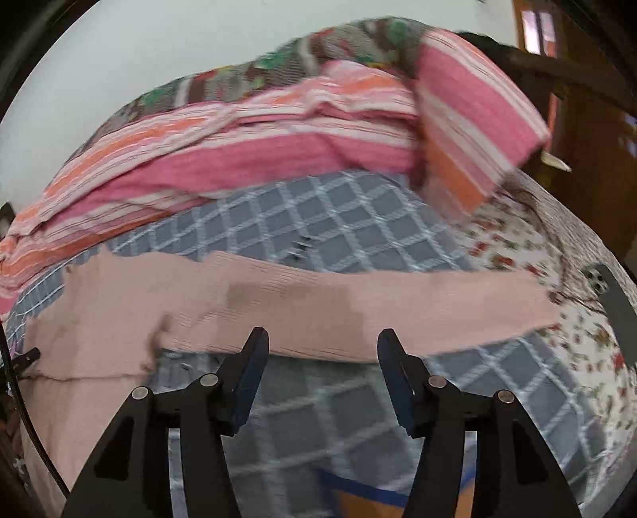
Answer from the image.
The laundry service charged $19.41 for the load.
Operator: Tell me how far into the scene the sheet seen at column 319, row 235 sits, measured from the camera. Use metres. Reply in plain English.
Robot: Roughly 0.275 m from the viewpoint.
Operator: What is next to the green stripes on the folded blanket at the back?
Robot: The folded blanket's stripes are pink, orange and white, not green.
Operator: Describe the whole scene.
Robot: Two black gripper fingers reach over a surface covered with a grey checked cloth, on which a pale pink knitted garment is spread out. Behind it are a striped pink and orange blanket and a dark patterned fabric, with a floral cloth and a phone-like object on the right. A pale wall is in the background.
Operator: So how far away from us is the bed seen at column 318, row 216 in this picture? Use metres. Reply in plain English.
Robot: Estimated at 0.291 m.
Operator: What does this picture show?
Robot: It shows a robot gripper above a pale pink knitted garment lying on a grey checked cover, with colourful folded fabrics behind it.
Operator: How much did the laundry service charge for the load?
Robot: $19.41
Operator: Please give distance of the sweater seen at column 358, row 307 from the surface at column 164, row 378. Use metres. Reply in plain English.
Robot: Around 0.180 m, point to point.
